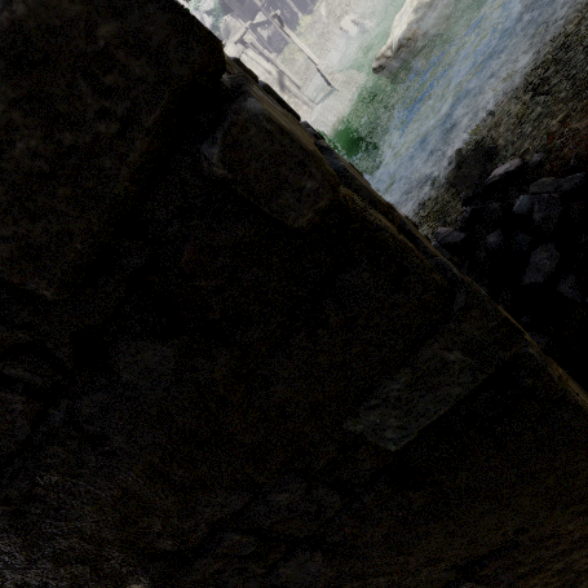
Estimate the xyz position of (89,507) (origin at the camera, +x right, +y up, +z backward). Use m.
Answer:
(-0.73, -0.78, -1.54)

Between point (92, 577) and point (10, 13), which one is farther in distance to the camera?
point (92, 577)

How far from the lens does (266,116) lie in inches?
38.4

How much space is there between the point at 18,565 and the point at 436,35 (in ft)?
71.7

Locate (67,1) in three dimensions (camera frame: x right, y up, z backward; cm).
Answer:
(-39, 51, -82)

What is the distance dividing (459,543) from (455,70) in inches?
715

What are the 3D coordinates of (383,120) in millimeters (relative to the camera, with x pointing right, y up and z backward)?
(4441, 8238, -20151)

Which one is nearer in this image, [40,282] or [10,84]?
[10,84]

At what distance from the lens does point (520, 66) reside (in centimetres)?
1138

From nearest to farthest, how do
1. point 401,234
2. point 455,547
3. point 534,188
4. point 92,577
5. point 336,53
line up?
1. point 401,234
2. point 92,577
3. point 455,547
4. point 534,188
5. point 336,53

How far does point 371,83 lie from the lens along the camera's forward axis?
2396cm

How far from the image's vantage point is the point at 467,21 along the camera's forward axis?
1762 cm

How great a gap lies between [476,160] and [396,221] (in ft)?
31.5

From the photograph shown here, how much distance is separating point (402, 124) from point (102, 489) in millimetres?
18981

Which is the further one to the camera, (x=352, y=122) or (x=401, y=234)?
(x=352, y=122)

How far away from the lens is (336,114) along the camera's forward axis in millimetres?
26057

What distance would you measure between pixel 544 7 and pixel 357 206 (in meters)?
15.6

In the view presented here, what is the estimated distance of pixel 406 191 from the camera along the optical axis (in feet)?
45.3

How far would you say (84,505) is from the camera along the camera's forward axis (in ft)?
5.02

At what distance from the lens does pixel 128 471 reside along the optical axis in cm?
147

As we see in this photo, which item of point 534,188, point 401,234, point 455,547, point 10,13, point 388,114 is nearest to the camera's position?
point 10,13

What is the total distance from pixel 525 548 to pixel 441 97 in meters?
17.0

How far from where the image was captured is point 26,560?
1.63m
